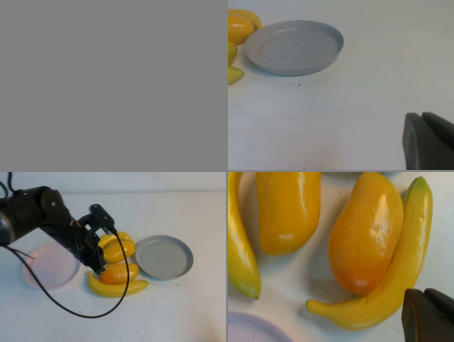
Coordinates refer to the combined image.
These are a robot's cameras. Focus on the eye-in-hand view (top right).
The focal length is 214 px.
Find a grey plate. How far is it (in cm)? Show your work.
Pixel: (295, 46)
Endpoints: (244, 52), (343, 44)
Size in pixels = sqrt((343 - 244)^2 + (52 - 44)^2) = 99 px
Physical size: about 19.0 cm
Depth = focal length * physical size / size in pixels = 214 * 19.0 / 99 = 41.1 cm
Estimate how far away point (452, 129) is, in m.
0.094
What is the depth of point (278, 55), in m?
0.421
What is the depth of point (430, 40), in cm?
48.3
